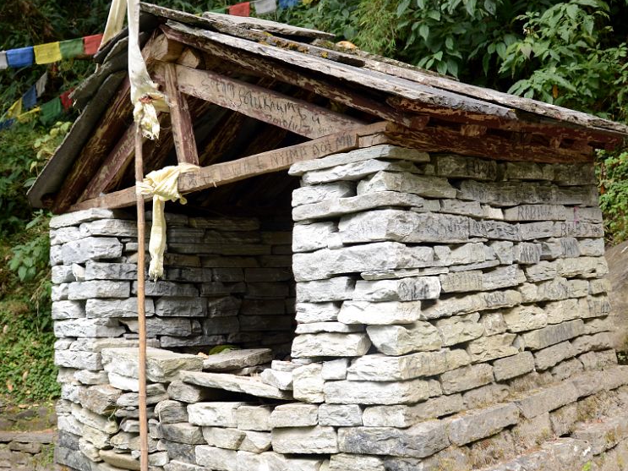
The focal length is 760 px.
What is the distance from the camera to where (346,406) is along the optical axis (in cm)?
367

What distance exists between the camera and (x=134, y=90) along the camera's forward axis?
4.38m

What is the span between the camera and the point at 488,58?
24.7ft

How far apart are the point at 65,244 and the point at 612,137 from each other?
12.9ft

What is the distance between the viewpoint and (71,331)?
559 centimetres

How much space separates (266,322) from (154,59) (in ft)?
7.64

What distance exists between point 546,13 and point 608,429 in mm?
4102

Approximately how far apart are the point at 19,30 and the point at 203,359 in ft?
25.1

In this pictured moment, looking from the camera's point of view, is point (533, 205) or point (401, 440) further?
point (533, 205)

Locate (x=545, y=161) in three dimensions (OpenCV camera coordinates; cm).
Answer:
(145, -46, 479)

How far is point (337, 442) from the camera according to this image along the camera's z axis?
370cm

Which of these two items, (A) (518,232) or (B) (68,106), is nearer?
(A) (518,232)

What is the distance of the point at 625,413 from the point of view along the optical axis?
4990 mm

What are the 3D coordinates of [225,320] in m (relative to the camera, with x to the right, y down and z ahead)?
(-0.69, 0.66, 5.82)

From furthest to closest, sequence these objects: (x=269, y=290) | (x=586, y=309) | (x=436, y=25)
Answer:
(x=436, y=25) > (x=269, y=290) > (x=586, y=309)

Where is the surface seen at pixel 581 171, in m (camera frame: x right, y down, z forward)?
(1.81, -0.43, 5.18)

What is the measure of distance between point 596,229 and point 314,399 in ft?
8.51

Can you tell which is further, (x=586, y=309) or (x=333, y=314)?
(x=586, y=309)

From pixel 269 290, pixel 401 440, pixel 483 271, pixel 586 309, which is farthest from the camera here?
pixel 269 290

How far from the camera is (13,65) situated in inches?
318

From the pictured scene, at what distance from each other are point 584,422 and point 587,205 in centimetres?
147

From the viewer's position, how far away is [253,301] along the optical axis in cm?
603

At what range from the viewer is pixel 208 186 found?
4510 mm
